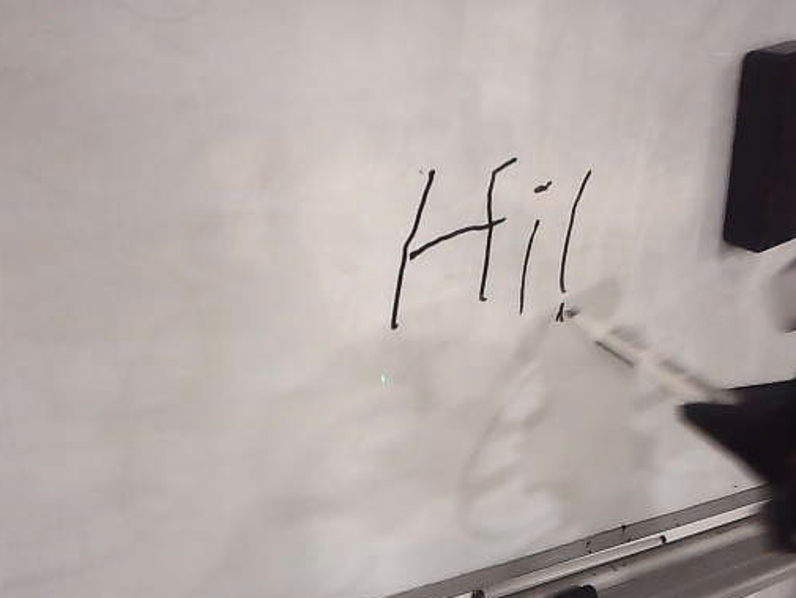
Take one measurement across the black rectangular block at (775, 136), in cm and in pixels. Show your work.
Actual span: about 12.5 cm
Edges: (758, 249), (790, 42)
Apparent span = sqrt((790 - 758)^2 + (249 - 42)^2) = 209 px
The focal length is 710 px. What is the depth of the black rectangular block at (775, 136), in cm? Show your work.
Distance from the camera = focal length * actual span / apparent span = 710 * 12.5 / 209 = 42.5 cm
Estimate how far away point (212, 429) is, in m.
0.37
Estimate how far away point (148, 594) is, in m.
0.40
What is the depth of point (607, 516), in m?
0.58
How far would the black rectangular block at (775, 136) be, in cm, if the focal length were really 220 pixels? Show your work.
Distance from the camera = focal length * actual span / apparent span = 220 * 12.5 / 209 = 13.2 cm
